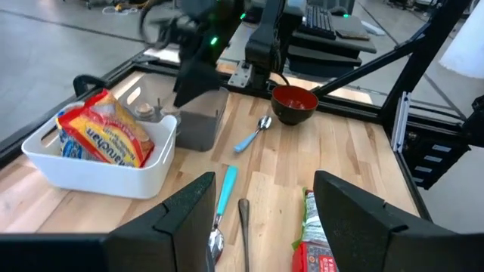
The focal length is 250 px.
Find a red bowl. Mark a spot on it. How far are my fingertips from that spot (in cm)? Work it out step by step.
Where the fingertips would meet: at (266, 181), depth ≈ 11.0 cm
Red bowl: at (296, 100), depth ≈ 63.1 cm
Forward = object depth − fingertip depth = 63.1 − 11.0 = 52.1 cm
Right of the fingertips ≈ 12.6 cm
Down from the fingertips ≈ -11.6 cm
Straight-line distance = √(forward² + right² + down²) = √(52.1² + 12.6² + (-11.6)²) = 54.8 cm
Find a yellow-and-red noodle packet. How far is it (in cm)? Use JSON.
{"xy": [100, 124], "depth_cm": 37.0}
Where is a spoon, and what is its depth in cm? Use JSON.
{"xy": [266, 120], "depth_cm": 59.6}
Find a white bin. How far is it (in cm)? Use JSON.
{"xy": [74, 174], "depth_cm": 36.0}
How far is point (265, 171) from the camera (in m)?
0.481
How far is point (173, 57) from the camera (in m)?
0.795
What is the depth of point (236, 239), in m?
0.366
